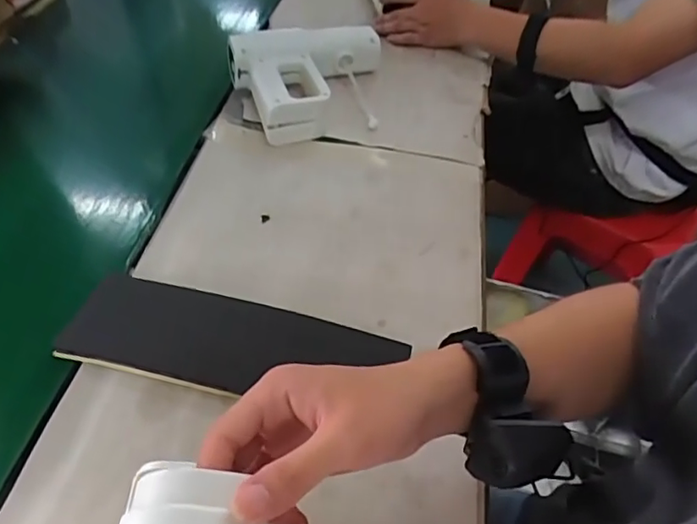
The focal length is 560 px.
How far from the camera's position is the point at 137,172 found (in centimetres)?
165.5

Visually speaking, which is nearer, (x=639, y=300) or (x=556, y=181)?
(x=639, y=300)

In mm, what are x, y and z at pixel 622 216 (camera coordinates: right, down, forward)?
(498, -82, 1043)

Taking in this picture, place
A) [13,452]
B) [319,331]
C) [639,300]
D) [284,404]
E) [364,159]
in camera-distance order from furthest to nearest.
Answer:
[13,452], [364,159], [319,331], [639,300], [284,404]

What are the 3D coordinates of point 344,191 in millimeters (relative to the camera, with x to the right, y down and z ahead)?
(-5, -82, 647)

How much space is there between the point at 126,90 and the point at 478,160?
1013mm

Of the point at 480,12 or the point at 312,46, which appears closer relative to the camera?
the point at 312,46

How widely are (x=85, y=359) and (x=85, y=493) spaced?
11.4cm

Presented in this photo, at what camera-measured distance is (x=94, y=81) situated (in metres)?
1.365

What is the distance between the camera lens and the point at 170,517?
235 mm

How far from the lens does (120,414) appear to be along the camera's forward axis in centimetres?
43.7

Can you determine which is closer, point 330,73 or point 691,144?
point 330,73

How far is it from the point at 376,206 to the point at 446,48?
0.364 m

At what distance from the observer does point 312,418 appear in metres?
0.279

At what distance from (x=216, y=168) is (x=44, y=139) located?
1206mm

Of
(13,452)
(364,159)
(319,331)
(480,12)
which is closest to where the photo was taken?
(319,331)

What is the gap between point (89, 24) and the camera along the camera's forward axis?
121.9 cm

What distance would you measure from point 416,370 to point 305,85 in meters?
0.539

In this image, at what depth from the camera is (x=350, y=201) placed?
63.8 centimetres

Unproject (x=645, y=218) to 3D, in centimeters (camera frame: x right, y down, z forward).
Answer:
(53.8, -7.9, 103.8)

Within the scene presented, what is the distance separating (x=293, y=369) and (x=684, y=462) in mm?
250

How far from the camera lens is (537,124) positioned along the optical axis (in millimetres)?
913

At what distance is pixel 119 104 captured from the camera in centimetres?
140.9
